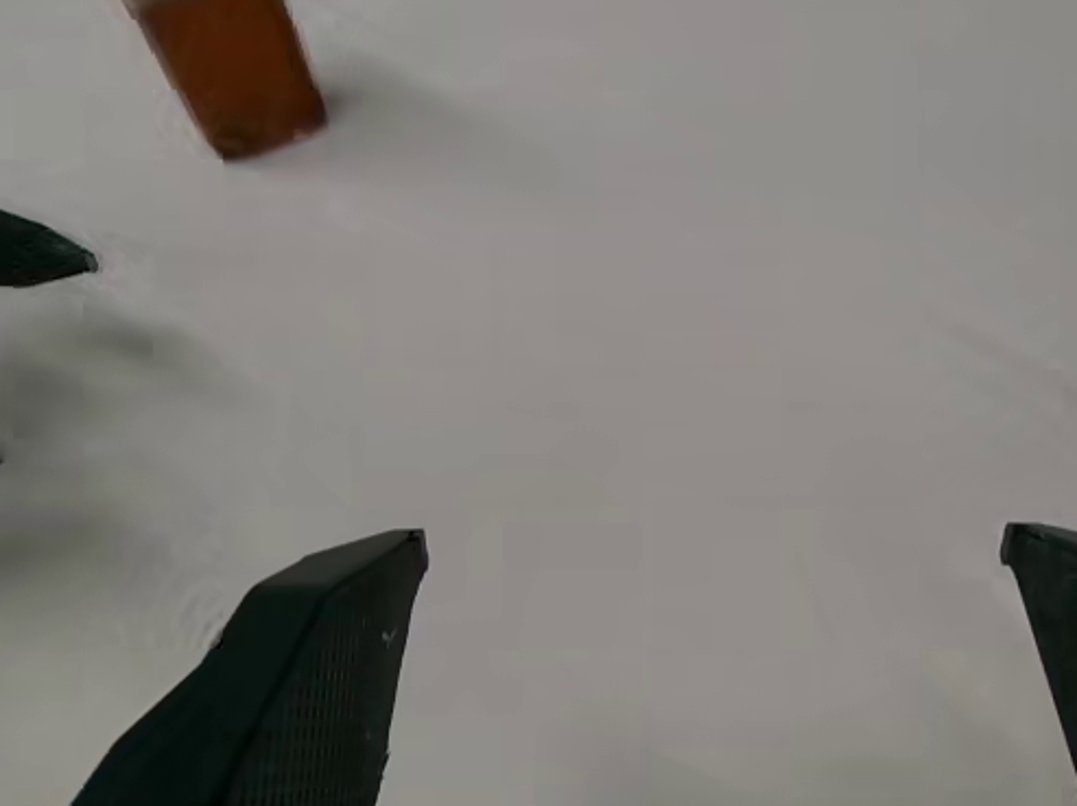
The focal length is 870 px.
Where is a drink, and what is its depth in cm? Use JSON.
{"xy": [228, 46], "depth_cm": 34.9}
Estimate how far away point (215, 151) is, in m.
0.374
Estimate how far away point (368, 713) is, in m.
0.082
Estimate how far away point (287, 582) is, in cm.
7.7
